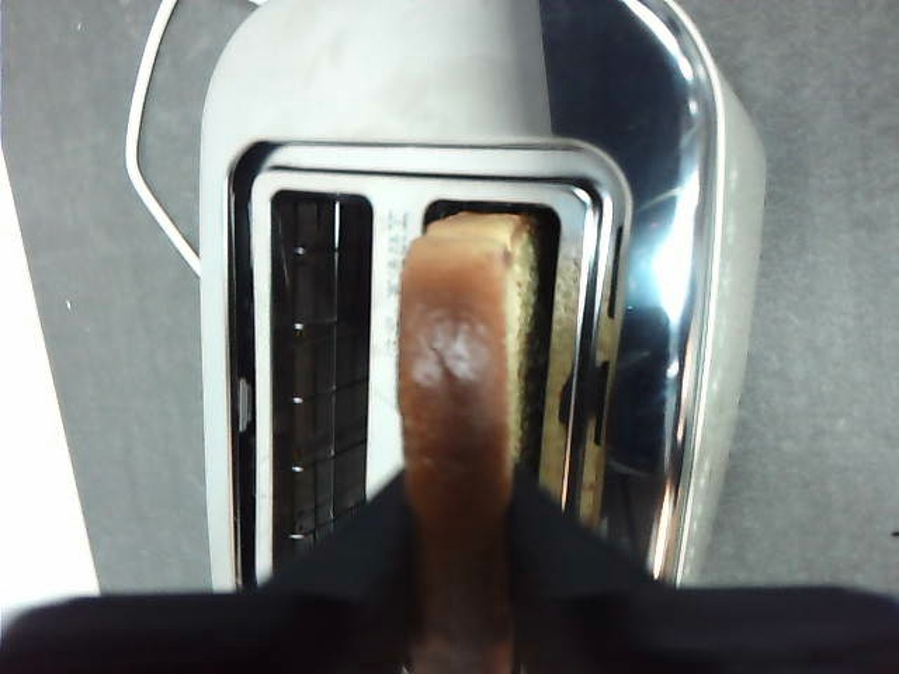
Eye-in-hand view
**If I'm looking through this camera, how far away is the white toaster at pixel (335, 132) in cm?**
16.8 cm

